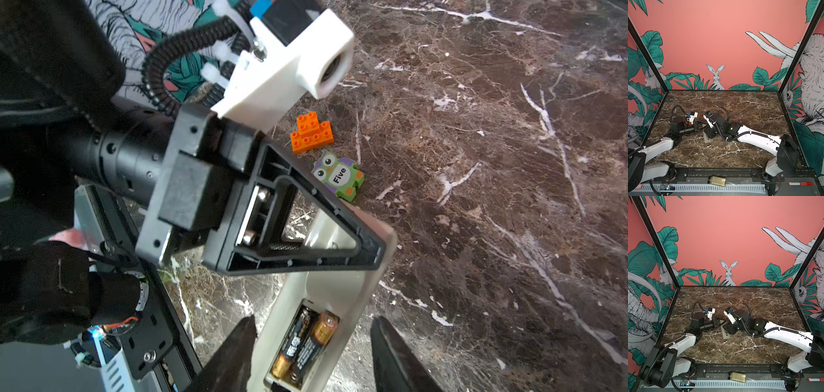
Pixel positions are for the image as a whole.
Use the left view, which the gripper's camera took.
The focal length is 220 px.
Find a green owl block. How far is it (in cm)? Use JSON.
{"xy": [339, 177], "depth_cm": 29.3}
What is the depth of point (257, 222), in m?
0.111
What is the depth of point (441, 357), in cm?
22.3
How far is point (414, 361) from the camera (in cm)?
6.8
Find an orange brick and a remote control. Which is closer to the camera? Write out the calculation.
Orange brick: pixel (311, 134), depth ~ 33.3 cm
Remote control: pixel (339, 282), depth ~ 12.3 cm
Compare the depths: 12.3 < 33.3
Closer: remote control
